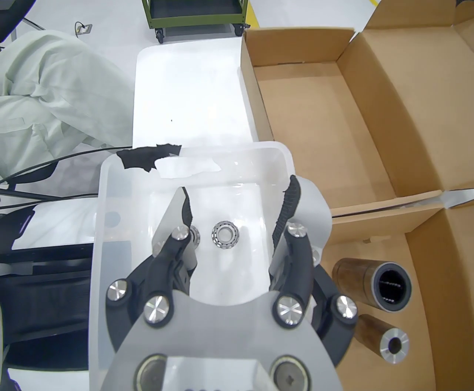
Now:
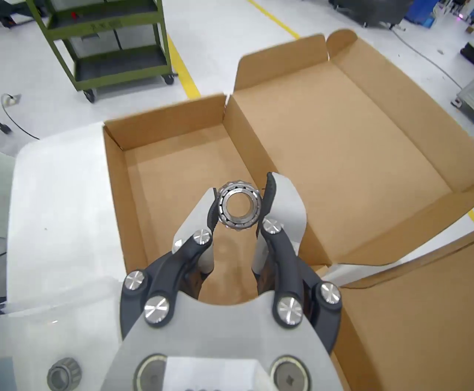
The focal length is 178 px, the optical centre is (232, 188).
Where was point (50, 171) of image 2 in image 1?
[173, 74]
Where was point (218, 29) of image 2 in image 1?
out of view
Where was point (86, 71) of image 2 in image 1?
[159, 10]
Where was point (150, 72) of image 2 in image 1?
[223, 19]
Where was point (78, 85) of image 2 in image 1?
[152, 22]
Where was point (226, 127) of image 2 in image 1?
[340, 66]
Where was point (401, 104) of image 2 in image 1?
out of view
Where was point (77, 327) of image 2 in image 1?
[200, 202]
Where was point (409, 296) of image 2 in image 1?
out of view
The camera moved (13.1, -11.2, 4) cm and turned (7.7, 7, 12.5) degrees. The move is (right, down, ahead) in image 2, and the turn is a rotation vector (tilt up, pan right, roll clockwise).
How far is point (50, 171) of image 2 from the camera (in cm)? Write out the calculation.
Same point in image 1: (173, 74)
Lens distortion: too large to triangulate
Depth by eye ≈ 30.3 cm
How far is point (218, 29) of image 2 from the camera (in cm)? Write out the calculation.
Same point in image 1: out of view, so can't triangulate
Depth by eye ≈ 175.8 cm
